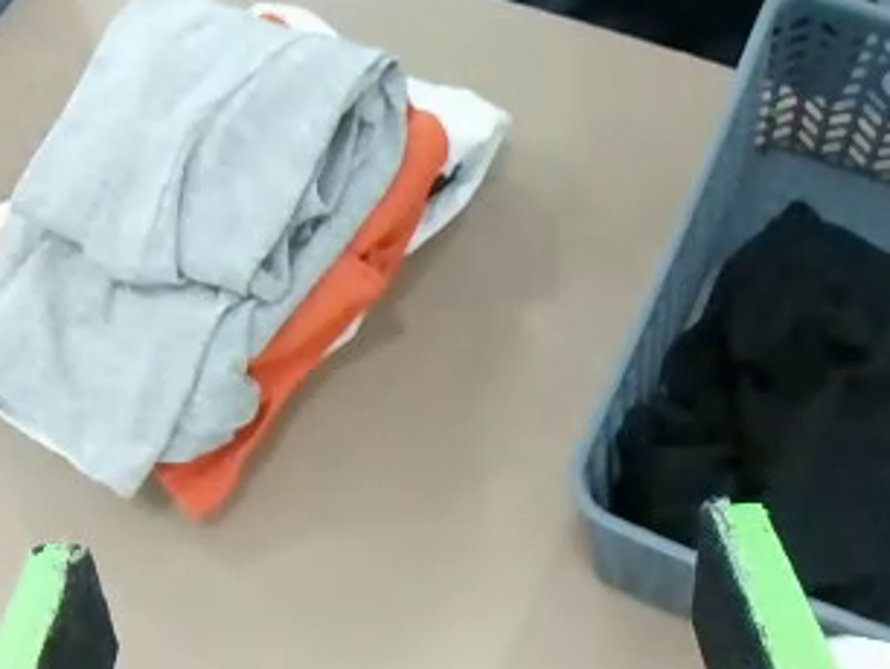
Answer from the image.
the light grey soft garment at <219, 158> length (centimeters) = 24.0
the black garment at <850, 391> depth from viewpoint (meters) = 0.463
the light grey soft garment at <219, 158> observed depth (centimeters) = 49.1
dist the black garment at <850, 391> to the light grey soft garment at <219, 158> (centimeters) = 31.3
